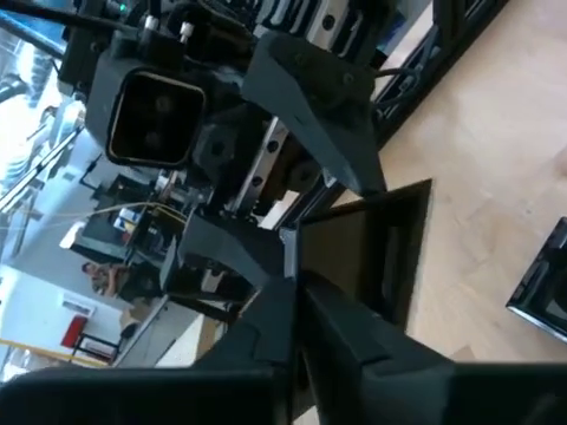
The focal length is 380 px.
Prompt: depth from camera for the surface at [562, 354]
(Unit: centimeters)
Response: 21.5

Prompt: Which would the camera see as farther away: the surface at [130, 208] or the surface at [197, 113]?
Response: surface at [130, 208]

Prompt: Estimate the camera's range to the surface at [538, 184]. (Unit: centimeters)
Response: 27.9

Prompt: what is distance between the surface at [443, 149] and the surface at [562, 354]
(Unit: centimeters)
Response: 22.1

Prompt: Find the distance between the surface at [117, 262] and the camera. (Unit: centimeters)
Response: 460.9

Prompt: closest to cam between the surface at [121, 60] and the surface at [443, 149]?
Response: surface at [121, 60]

